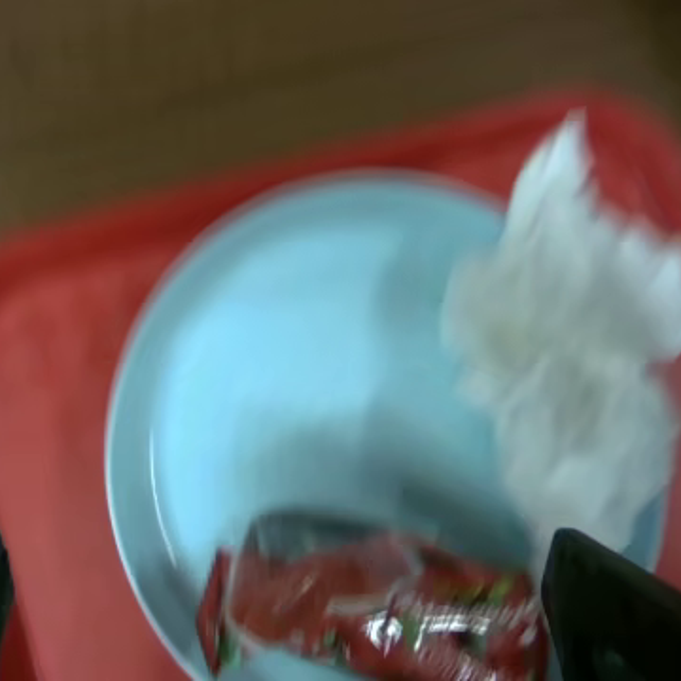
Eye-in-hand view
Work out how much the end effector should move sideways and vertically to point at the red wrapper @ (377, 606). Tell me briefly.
Move the gripper 25 mm right and 57 mm down.
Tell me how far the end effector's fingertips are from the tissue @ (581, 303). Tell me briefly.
Something like 134 mm.
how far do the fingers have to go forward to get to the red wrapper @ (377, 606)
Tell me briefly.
40 mm.
